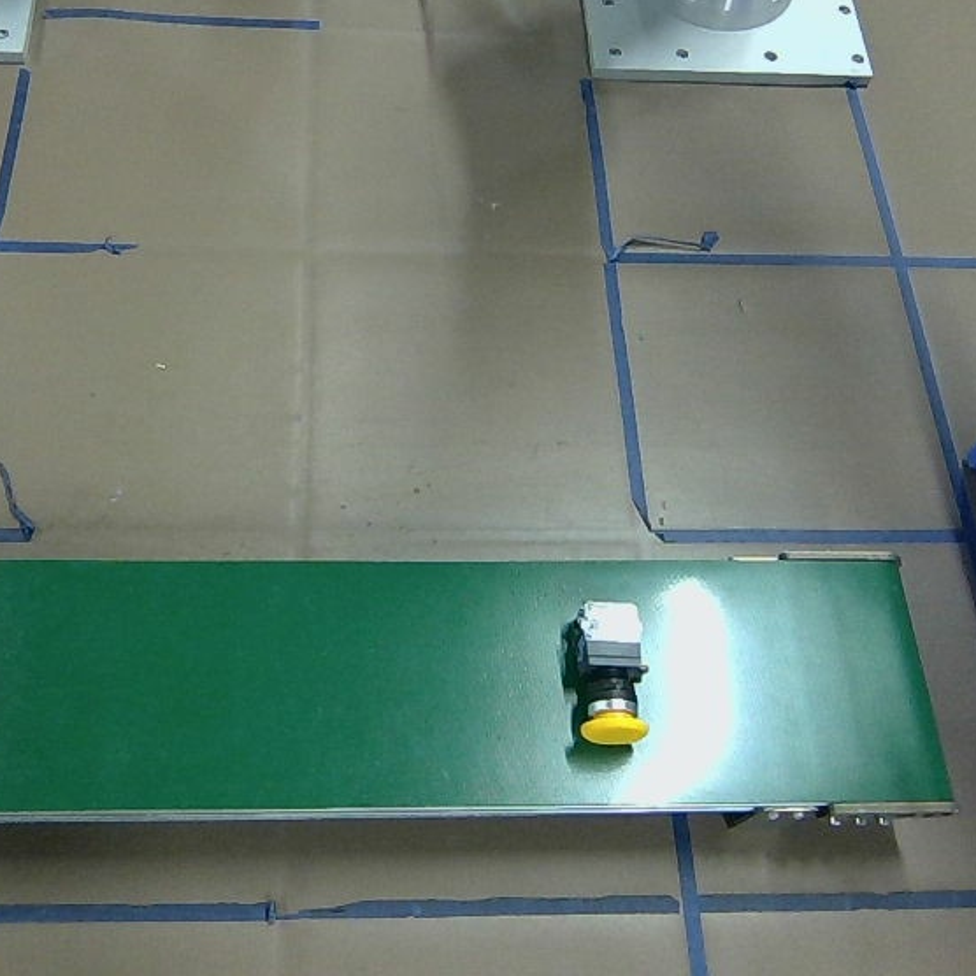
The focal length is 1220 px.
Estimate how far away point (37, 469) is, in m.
0.871
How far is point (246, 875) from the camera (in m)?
0.744
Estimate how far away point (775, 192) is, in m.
1.030
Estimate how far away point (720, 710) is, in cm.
74.0
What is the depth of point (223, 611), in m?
0.754
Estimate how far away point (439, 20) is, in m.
1.103
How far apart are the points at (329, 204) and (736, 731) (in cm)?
50.7
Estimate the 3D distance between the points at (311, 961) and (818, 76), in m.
0.824
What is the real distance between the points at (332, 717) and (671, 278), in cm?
45.6
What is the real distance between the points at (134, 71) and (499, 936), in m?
0.733
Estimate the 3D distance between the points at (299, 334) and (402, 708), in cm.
31.6
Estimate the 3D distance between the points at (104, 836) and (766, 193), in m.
0.708
